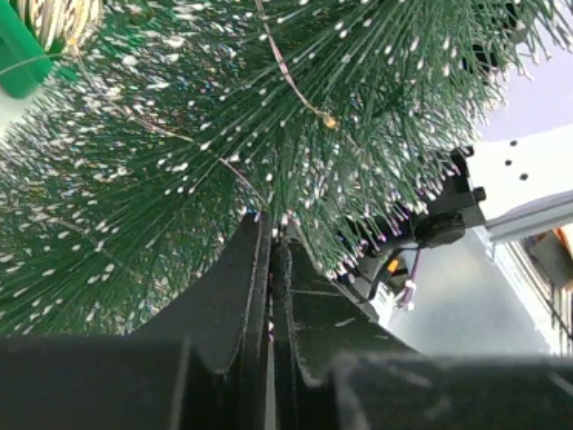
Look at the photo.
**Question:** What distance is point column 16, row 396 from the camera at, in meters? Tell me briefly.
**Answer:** The estimated depth of point column 16, row 396 from the camera is 0.033 meters.

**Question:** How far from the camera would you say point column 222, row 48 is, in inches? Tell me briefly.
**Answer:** Relative to the camera, point column 222, row 48 sits at a depth of 6.1 inches.

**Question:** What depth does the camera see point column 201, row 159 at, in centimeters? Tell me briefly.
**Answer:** Looking through the camera, point column 201, row 159 is about 16.5 centimeters away.

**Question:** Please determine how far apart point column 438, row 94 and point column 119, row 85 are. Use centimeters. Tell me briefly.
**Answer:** From point column 438, row 94 to point column 119, row 85 it is 9.0 centimeters.

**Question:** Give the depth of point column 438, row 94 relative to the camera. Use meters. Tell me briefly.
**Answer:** Point column 438, row 94 sits 0.151 meters from the camera.

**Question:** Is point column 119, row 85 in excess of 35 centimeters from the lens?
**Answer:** No

